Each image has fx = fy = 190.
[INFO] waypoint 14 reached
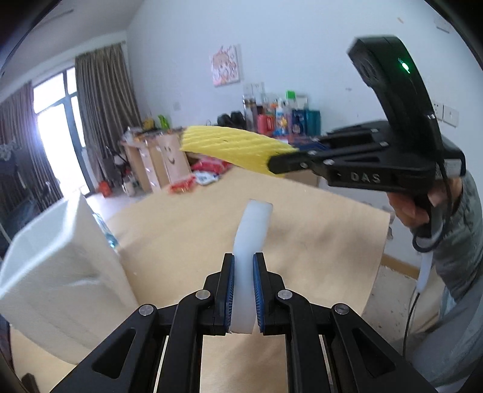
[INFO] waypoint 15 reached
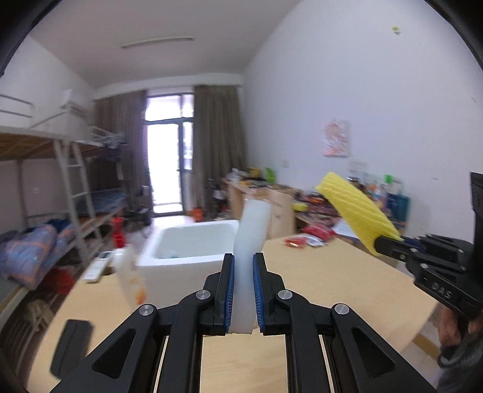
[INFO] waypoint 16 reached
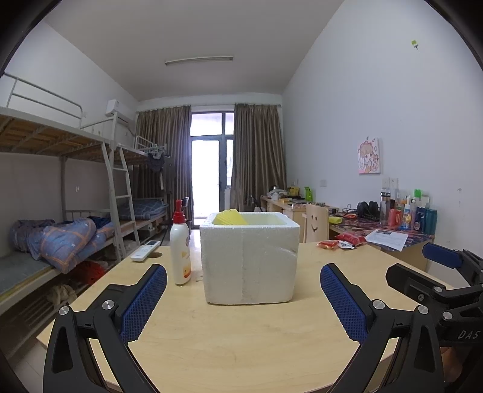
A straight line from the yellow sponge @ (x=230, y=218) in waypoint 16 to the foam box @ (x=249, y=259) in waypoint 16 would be thirteen centimetres long.
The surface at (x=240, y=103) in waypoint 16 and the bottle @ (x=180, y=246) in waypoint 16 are four hundred eight centimetres apart.
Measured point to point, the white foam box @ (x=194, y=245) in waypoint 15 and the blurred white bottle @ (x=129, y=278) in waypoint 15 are sixteen centimetres apart.
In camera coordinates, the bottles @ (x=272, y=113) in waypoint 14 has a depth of ninety-nine centimetres.
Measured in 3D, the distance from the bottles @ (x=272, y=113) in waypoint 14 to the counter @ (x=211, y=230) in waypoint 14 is ninety-one centimetres.
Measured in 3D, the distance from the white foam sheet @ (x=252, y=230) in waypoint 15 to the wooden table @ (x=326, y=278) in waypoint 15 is forty centimetres.
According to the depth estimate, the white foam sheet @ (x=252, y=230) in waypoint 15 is fourteen centimetres from the camera.
